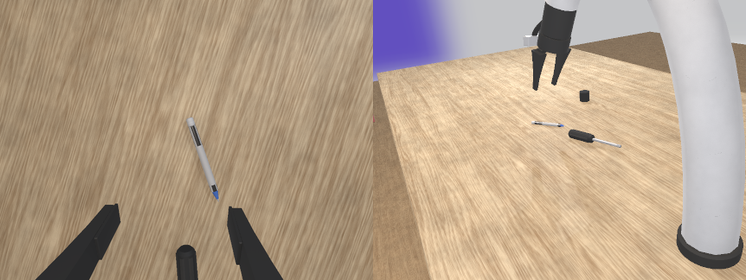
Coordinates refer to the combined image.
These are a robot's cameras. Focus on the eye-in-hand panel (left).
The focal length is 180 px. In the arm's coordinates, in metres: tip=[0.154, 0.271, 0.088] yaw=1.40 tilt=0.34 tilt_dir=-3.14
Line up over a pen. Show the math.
Pen: at (202, 156)
Going straight down, the gripper lands at: (189, 173)
Gap right in the picture ≈ 0.016 m
Gap up in the picture ≈ 0.022 m
Picture right, in the arm's axes = (cos(yaw), sin(yaw)) = (cos(1.40), sin(1.40)) = (0.170, 0.985)
Picture up, in the arm's axes = (-sin(yaw), cos(yaw)) = (-0.985, 0.170)
Move = gap right * picture right + gap up * picture up = 0.016 * (0.170, 0.985) + 0.022 * (-0.985, 0.170) = (-0.019, 0.019) m
Goal = tip + move = (0.154, 0.271) + (-0.019, 0.019) = (0.135, 0.290) m
Length of the move = sqrt((-0.019)^2 + 0.019^2) = 0.027 m
Already lined up (within 0.02 m)? 0.027 >= 0.02, so no
